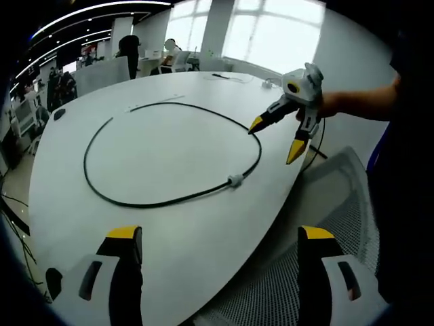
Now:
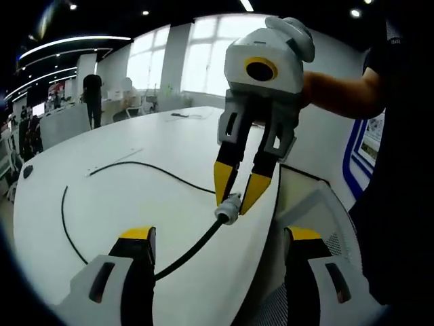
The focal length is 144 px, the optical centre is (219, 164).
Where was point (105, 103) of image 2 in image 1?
[142, 61]
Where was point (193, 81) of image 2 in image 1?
[235, 49]
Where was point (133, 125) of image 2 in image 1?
[173, 78]
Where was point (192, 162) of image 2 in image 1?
[232, 112]
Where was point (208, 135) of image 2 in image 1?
[248, 96]
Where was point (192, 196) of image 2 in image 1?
[230, 136]
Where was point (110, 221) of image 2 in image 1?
[146, 145]
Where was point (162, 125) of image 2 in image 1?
[202, 81]
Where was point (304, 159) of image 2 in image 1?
[334, 147]
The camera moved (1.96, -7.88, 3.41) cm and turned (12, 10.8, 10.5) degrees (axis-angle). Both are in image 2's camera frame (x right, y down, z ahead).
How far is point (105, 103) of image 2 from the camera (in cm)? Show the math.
Match in image 1: (142, 61)
Lens distortion: too large to triangulate
Depth by eye ≈ 248.2 cm
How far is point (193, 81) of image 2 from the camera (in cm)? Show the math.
Match in image 1: (235, 49)
Lens distortion: too large to triangulate
Depth by eye ≈ 264.7 cm
